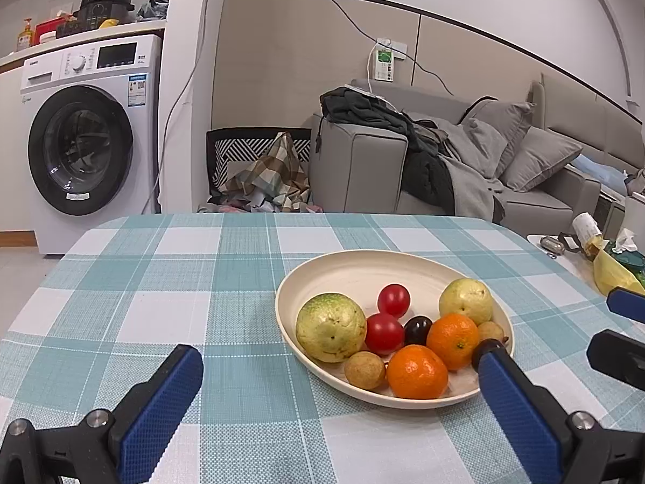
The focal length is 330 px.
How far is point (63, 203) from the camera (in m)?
1.076
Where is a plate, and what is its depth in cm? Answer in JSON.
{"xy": [359, 275], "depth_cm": 40.7}
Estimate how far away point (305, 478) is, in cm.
18.2
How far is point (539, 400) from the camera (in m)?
0.072
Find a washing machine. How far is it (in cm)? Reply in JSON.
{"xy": [90, 98], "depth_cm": 90.1}
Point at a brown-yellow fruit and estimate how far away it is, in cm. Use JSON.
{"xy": [365, 367], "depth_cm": 24.2}
